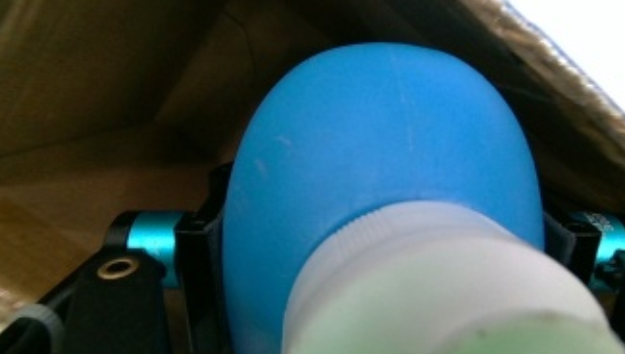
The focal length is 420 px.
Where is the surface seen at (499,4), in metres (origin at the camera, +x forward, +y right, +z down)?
(0.063, 0.029, -0.027)

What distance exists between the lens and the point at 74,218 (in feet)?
0.411

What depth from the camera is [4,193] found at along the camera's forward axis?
0.114 meters

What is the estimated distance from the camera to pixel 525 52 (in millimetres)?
65

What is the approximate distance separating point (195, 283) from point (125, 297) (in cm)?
1.7

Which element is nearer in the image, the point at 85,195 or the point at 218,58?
the point at 85,195

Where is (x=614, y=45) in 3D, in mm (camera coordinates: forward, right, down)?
(222, 166, -73)

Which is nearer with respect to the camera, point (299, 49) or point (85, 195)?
point (85, 195)

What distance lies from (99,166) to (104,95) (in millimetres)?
26

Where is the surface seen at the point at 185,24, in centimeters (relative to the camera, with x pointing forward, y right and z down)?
(18.5, -5.5, -6.7)

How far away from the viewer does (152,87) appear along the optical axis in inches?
7.64

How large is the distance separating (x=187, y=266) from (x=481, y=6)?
70 millimetres

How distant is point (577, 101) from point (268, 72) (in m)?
0.178

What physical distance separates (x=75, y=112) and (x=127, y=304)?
0.104 m

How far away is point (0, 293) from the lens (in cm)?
8.7

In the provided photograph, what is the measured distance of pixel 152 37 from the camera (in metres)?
0.163

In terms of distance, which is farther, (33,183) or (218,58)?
(218,58)

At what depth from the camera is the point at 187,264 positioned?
0.083 m

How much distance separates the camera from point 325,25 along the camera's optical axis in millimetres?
208

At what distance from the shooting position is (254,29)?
8.69 inches

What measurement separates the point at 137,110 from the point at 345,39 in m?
0.105
